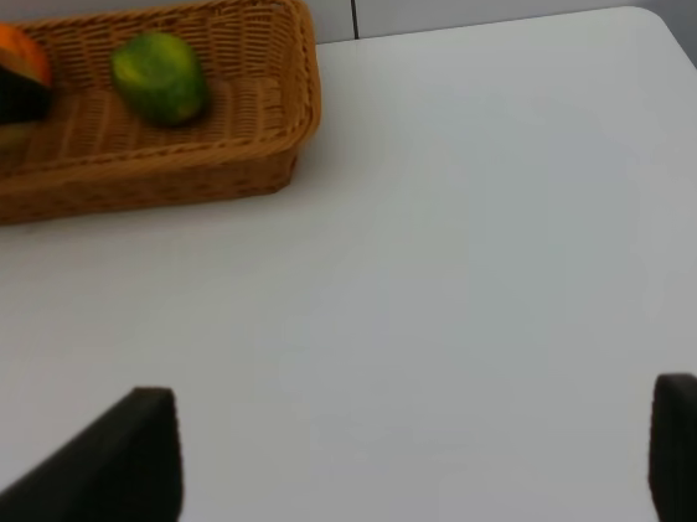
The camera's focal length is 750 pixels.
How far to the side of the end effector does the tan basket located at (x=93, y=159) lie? left: 19.2 centimetres
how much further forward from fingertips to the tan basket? 36.8 centimetres
